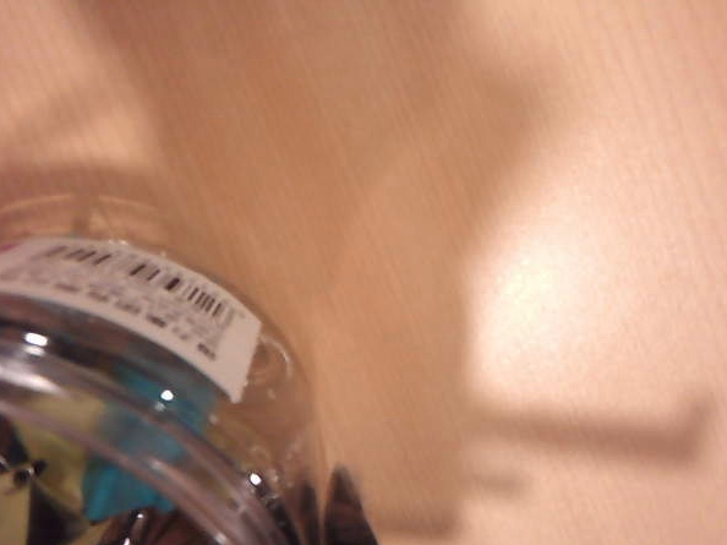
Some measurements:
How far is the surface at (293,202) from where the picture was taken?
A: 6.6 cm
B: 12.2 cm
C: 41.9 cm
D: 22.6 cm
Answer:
B
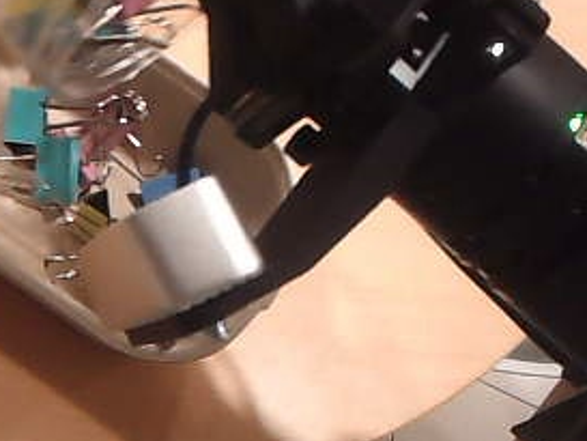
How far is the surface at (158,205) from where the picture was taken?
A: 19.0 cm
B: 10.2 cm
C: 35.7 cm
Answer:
A
